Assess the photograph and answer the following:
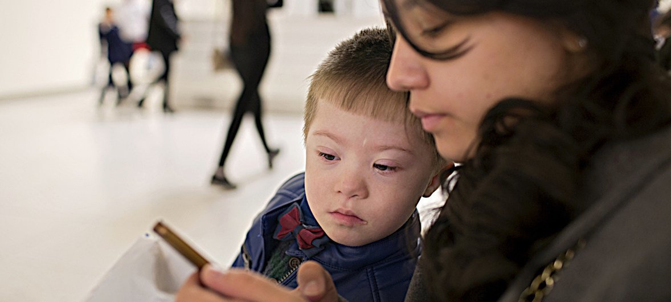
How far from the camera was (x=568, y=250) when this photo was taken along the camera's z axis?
52 centimetres

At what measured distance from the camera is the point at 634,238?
1.56 ft

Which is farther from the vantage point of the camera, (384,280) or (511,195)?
(384,280)

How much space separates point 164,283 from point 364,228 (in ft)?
1.13

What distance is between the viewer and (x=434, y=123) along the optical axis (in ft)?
2.15

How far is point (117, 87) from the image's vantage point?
7.04 meters

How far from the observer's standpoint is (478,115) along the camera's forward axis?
2.01 ft

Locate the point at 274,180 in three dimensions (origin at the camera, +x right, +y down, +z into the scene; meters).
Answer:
(-0.38, 0.18, 3.89)

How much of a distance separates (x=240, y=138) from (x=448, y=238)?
473 cm

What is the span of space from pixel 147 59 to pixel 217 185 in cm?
805

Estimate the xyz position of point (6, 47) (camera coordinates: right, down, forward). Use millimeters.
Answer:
(-3839, -1213, 7387)

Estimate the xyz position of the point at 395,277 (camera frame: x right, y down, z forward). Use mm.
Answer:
(94, 198, 993)

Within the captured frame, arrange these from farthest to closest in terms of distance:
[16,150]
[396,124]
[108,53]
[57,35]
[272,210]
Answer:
[57,35] → [108,53] → [16,150] → [272,210] → [396,124]

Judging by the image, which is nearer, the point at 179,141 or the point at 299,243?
the point at 299,243

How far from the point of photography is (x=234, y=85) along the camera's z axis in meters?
7.05

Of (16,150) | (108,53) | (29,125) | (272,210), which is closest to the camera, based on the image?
(272,210)

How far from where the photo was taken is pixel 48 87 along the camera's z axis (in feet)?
26.8

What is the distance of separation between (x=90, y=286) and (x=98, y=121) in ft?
12.7

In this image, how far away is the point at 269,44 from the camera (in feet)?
12.7

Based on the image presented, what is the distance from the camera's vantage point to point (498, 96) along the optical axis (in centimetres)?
60

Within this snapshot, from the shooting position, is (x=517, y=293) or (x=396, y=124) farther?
(x=396, y=124)

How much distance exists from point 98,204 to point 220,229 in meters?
0.79

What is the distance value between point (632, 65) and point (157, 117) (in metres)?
6.04
